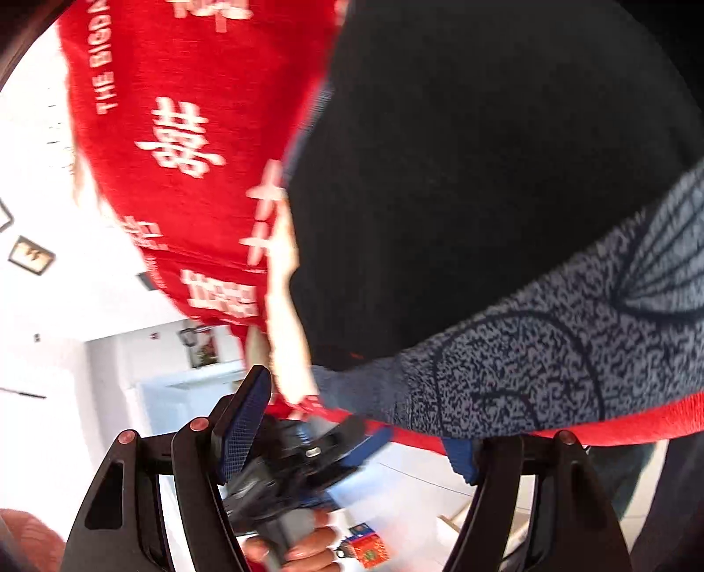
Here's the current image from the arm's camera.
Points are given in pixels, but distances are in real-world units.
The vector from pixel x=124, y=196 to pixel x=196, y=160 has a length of 29.4 centimetres.
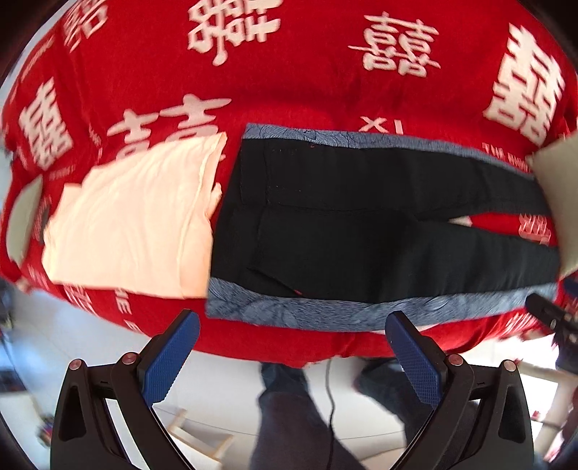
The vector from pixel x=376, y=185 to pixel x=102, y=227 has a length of 57.7 centimetres.
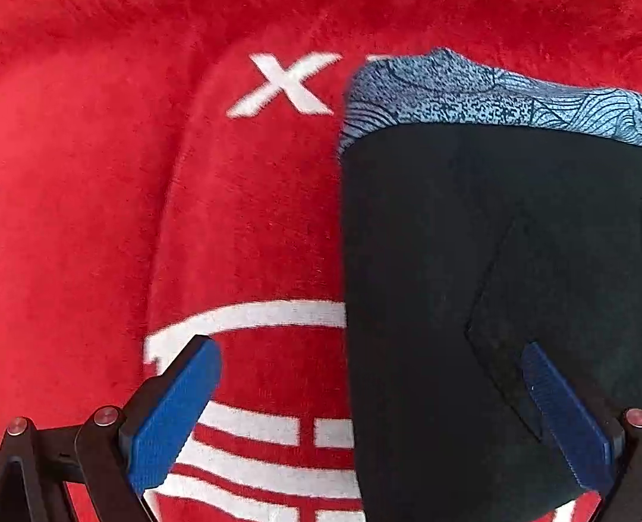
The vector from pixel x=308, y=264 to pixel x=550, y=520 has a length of 21.9 centimetres.
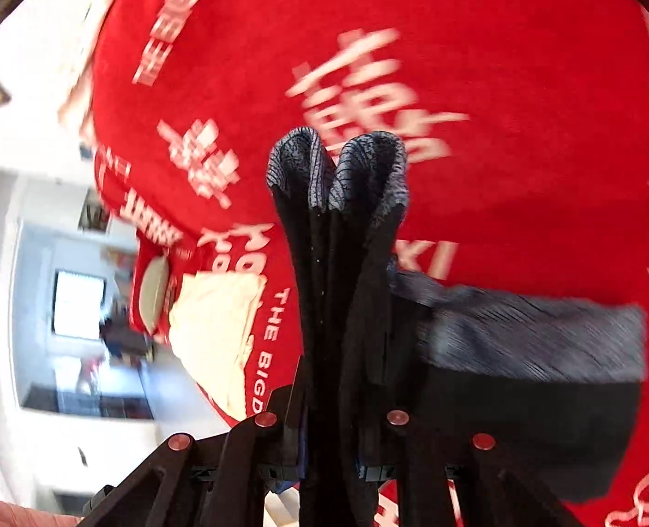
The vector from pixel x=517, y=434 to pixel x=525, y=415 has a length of 1.7 centimetres.
